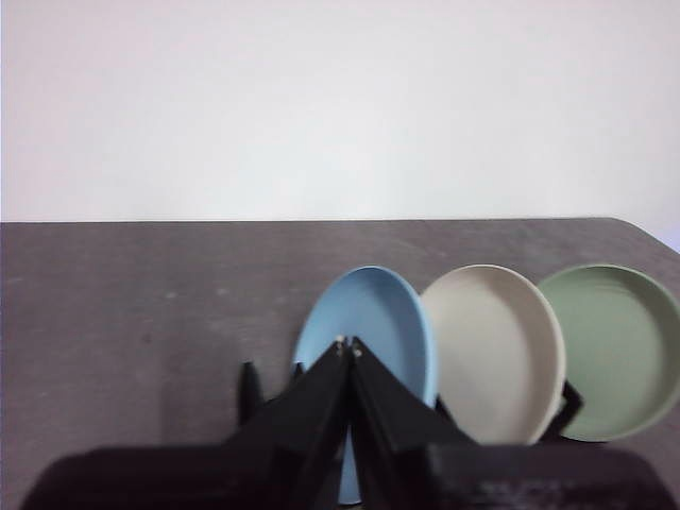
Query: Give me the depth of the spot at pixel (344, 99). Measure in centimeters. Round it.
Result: around 76 cm
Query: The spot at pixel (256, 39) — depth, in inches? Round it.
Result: around 27 in
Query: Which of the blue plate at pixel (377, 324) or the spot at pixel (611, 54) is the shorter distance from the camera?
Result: the blue plate at pixel (377, 324)
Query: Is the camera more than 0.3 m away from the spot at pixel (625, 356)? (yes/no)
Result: yes
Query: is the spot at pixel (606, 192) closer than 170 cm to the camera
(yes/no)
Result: yes
